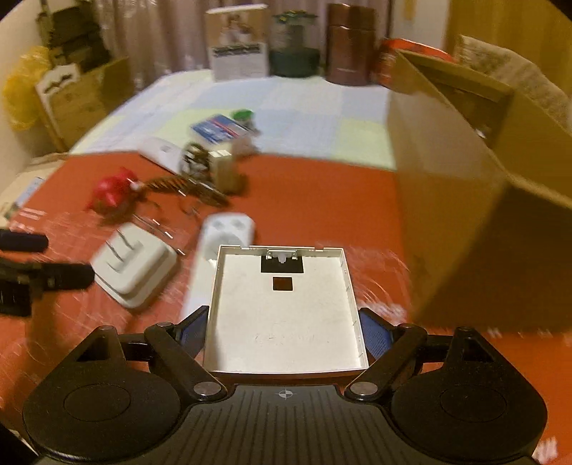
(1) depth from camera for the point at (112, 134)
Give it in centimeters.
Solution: 40.2
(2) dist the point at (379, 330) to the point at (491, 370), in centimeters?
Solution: 5.5
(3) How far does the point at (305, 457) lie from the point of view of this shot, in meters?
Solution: 0.038
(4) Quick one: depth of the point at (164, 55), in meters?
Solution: 1.247
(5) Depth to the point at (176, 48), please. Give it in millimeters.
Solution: 1218
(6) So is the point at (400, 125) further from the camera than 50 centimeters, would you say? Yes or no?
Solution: no
